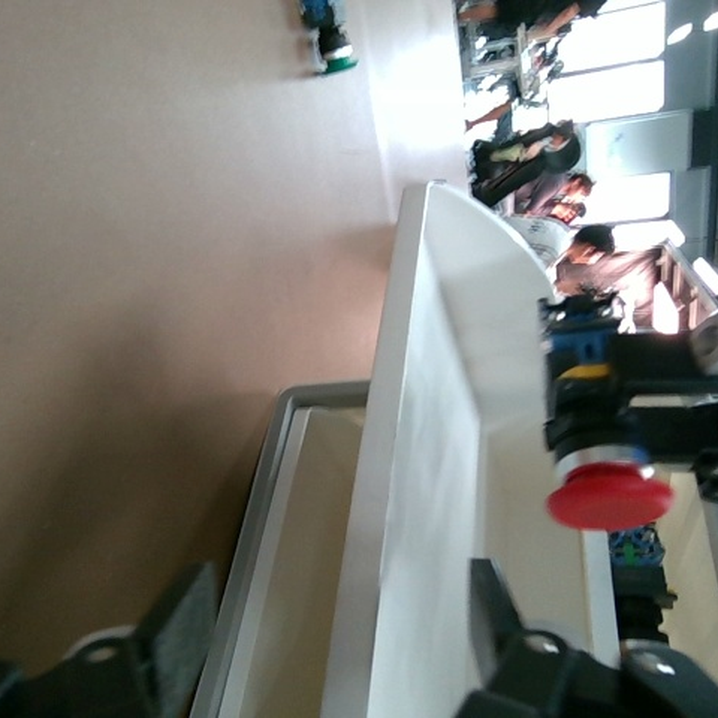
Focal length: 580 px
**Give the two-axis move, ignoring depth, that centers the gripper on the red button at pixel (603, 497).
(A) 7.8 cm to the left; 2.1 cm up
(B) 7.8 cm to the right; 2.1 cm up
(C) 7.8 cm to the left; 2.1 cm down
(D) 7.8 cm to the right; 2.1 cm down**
B

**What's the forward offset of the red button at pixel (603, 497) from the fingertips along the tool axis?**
1.3 cm

